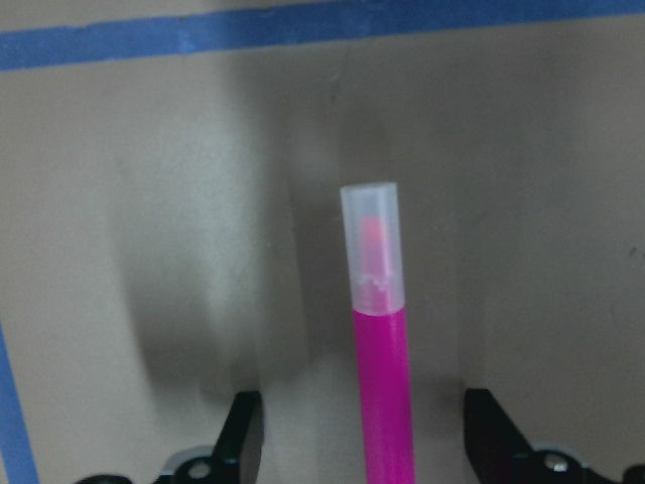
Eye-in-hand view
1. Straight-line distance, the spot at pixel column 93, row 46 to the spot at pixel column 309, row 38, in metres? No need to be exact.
0.06 m.
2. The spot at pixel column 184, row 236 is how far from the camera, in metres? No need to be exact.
0.14 m.
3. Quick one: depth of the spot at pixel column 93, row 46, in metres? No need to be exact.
0.13 m.
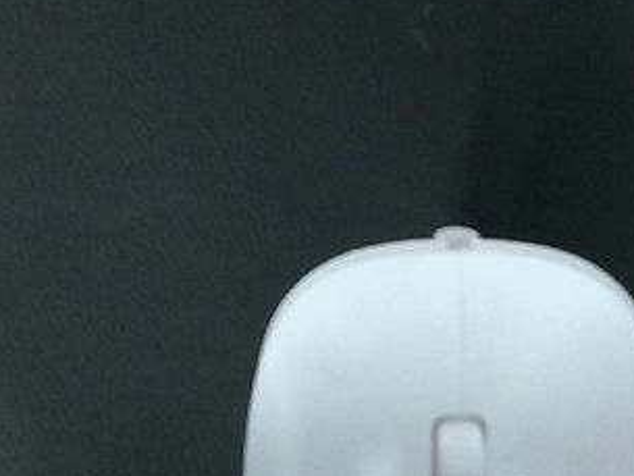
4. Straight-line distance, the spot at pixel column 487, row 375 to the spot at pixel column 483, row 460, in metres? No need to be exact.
0.01 m.
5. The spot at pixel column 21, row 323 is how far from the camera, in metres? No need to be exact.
0.21 m.
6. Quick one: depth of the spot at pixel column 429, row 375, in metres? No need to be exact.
0.13 m.
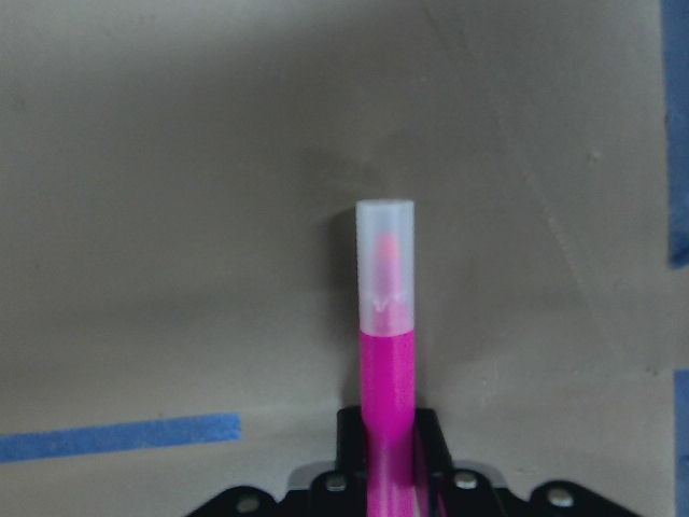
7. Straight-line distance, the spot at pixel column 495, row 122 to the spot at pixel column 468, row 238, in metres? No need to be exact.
0.03 m.
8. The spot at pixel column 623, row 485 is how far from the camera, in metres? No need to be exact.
0.16 m.
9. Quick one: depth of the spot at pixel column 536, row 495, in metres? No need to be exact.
0.11 m.
